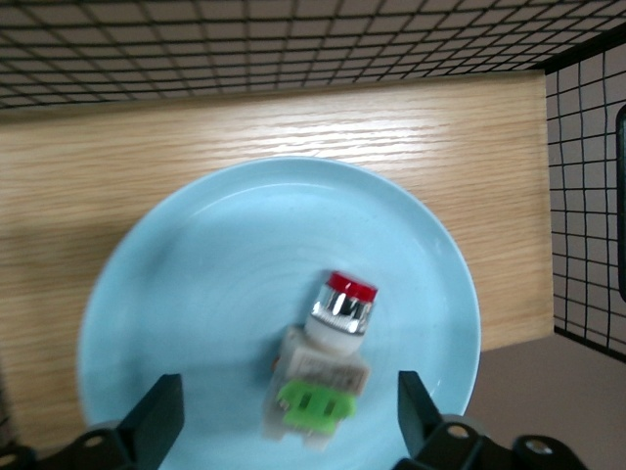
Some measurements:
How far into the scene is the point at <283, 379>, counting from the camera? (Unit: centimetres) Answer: 17.9 cm.
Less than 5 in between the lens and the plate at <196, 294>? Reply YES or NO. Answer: NO
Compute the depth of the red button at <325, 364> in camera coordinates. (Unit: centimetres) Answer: It's 17.9 cm away.
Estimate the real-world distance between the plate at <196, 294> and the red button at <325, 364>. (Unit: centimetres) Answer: That's roughly 7.0 cm.
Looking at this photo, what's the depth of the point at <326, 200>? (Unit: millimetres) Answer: Maybe 188 mm.
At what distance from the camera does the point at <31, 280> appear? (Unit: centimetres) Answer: It's 17.2 cm away.
